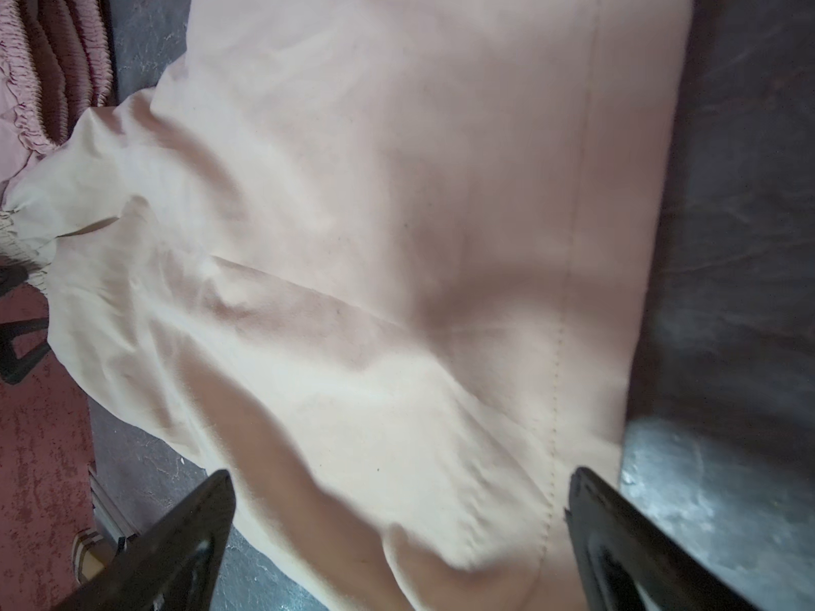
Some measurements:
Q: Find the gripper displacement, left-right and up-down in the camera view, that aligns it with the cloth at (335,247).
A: left: 2 centimetres, then up: 4 centimetres
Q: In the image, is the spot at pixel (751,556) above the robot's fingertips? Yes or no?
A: no
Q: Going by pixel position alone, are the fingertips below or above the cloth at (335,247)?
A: below
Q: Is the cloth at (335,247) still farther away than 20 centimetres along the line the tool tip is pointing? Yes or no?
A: no
